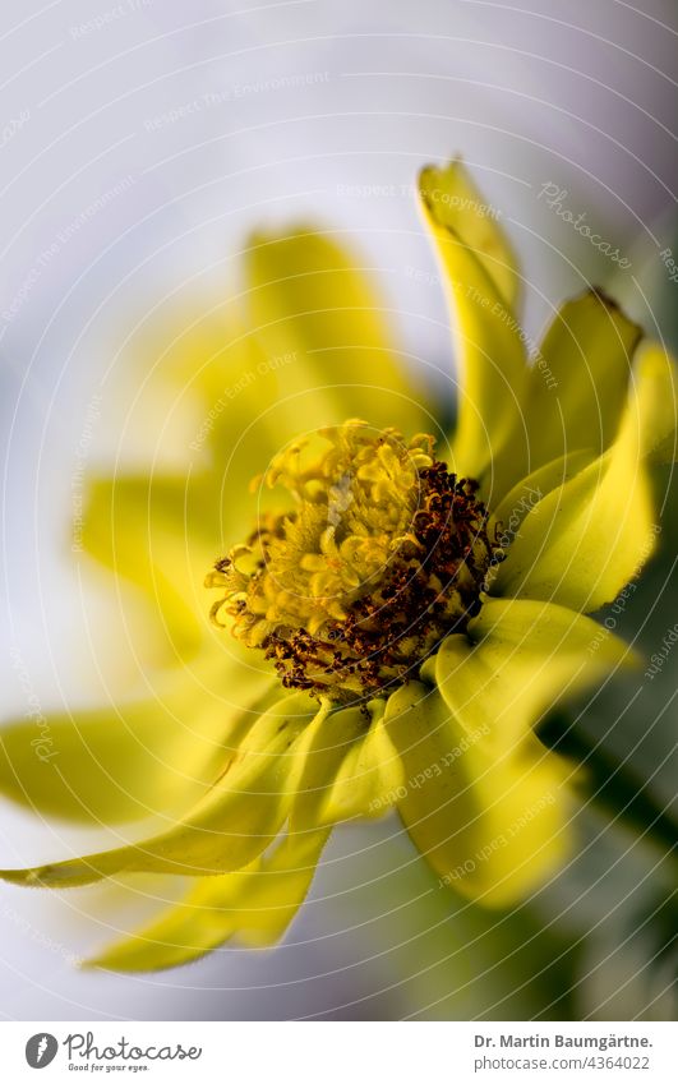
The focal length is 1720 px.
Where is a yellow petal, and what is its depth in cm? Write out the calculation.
Pixel: (479, 319)
Opposite edges: (456, 161), (504, 485)
Size in the image = √((504 − 456)² + (485 − 161)²) = 328 px
Physical size ≈ 1.6 cm
Distance = focal length × physical size / size in the image = 1720 × 1.6 / 328 = 8.4 cm
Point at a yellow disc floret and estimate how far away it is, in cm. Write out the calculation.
Pixel: (356, 562)
Opposite edges: (275, 662), (441, 462)
Size in the image = √((441 − 275)² + (662 − 462)²) = 260 px
Physical size ≈ 1.2 cm
Distance = focal length × physical size / size in the image = 1720 × 1.2 / 260 = 7.9 cm
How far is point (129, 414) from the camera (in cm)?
8.8
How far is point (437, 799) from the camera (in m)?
0.08
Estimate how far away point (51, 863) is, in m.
0.09
